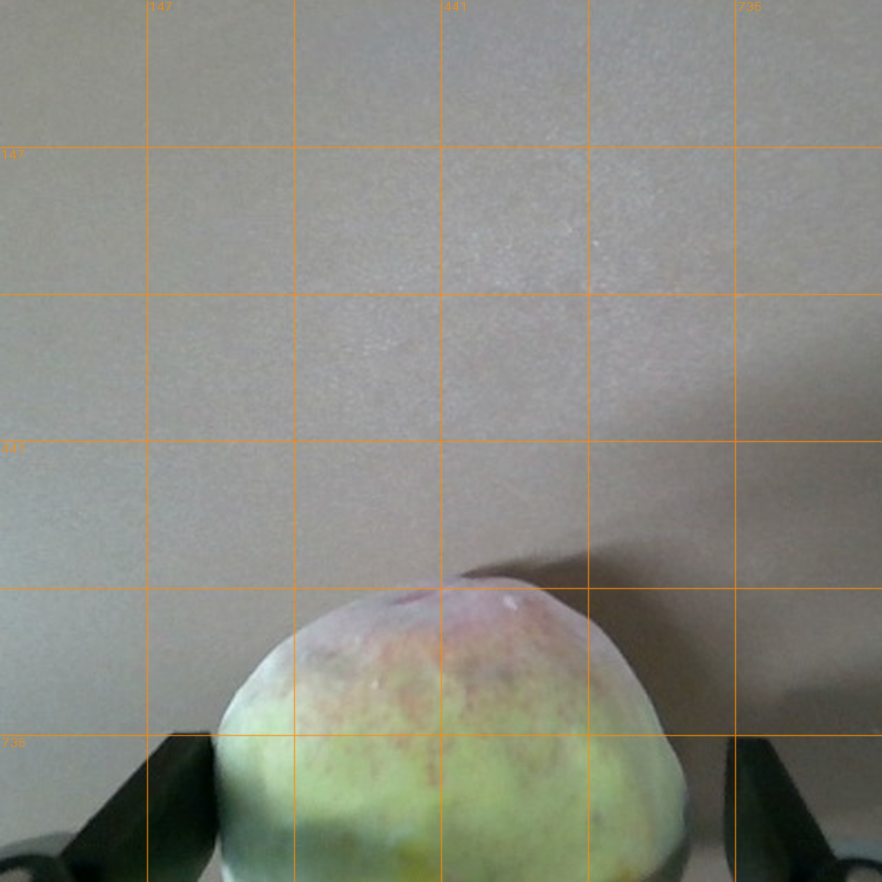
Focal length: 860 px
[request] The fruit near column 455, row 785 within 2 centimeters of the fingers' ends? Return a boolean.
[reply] False
